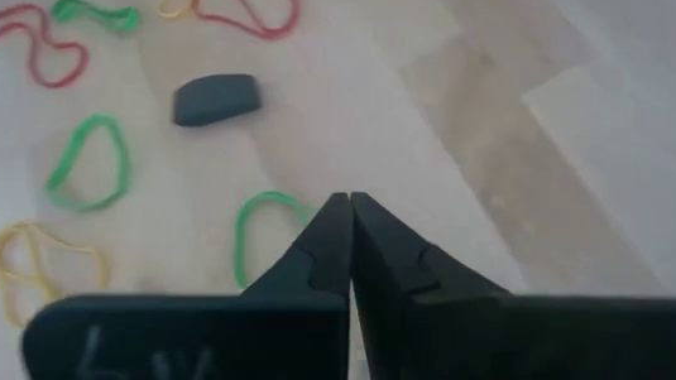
<question>If the robot picked up the red strip located at (260, 30) and carried it over to the small black block located at (219, 96), would it move up or down in the image?
A. up
B. down</question>
<answer>B. down</answer>
<question>For grasp planning: is the width of the small black block located at (219, 96) less than 10 millimetres?
A. Yes
B. No</question>
<answer>B. No</answer>
